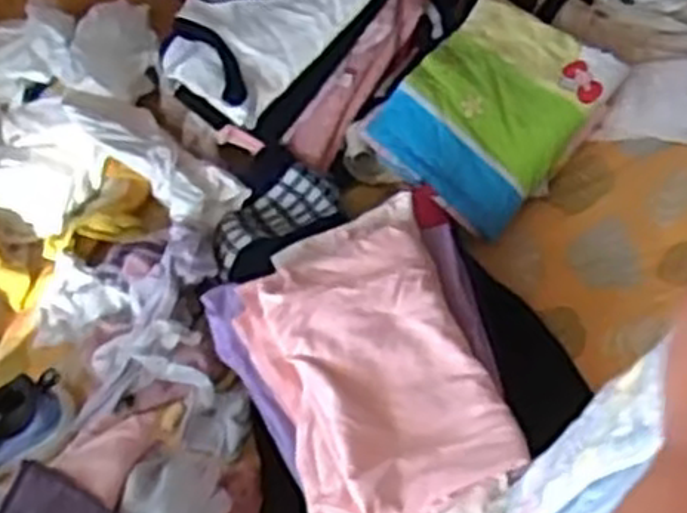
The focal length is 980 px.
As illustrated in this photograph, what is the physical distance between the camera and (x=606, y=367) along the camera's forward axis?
0.987 meters

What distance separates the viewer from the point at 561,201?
105.9 centimetres

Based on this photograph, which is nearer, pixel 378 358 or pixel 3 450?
pixel 378 358

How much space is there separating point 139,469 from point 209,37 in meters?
0.454

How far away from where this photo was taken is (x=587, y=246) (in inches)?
40.70

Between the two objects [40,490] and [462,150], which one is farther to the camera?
[462,150]

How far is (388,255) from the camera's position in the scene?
90.9 cm

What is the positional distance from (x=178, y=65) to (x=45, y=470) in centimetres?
45.4

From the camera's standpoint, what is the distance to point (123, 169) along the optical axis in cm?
117.7

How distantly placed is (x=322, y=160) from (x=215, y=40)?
0.173 meters

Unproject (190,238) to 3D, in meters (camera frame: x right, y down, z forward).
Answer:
(-0.156, -0.017, 1.040)

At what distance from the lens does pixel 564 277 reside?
1024 millimetres

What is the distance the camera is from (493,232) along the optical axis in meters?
1.056

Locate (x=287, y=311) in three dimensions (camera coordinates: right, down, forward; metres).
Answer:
(-0.049, 0.050, 0.894)

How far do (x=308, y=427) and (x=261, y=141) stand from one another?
364 millimetres

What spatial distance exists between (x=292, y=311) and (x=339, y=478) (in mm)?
157

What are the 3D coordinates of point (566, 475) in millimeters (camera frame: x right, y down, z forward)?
(129, 127, 548)

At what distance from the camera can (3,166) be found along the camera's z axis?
46.33 inches

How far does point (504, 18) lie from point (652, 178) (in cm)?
24.0

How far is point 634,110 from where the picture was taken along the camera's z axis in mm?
1056
